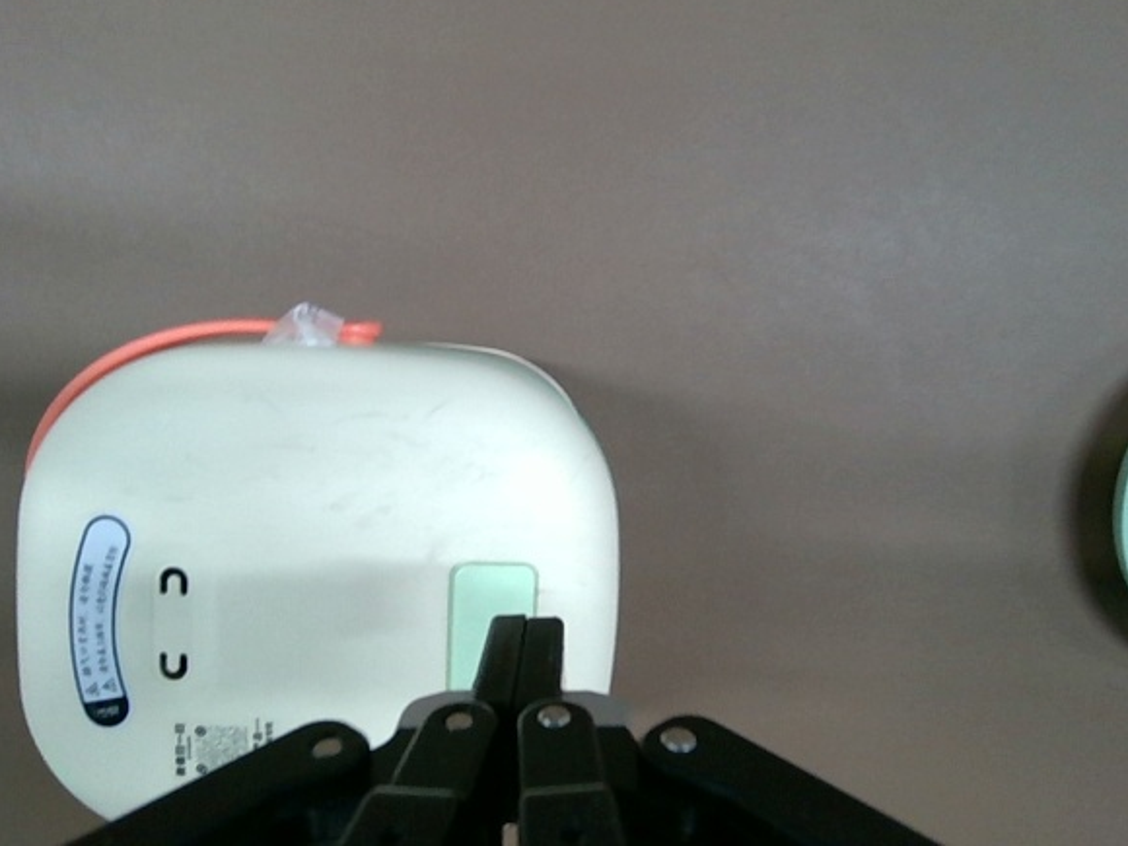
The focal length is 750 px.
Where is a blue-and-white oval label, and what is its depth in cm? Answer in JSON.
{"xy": [102, 617], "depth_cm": 21.9}
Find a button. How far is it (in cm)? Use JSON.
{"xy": [493, 588], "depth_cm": 22.3}
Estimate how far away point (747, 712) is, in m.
0.42
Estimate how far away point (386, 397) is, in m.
0.22
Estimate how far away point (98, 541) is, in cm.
21.8
